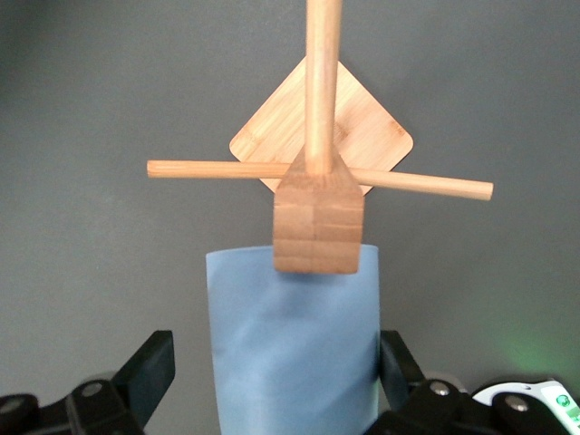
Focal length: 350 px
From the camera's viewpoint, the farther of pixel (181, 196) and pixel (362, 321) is pixel (181, 196).
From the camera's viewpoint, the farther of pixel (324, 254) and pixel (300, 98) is pixel (300, 98).
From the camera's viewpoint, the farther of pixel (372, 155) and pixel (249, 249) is pixel (372, 155).
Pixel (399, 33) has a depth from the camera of 389mm.
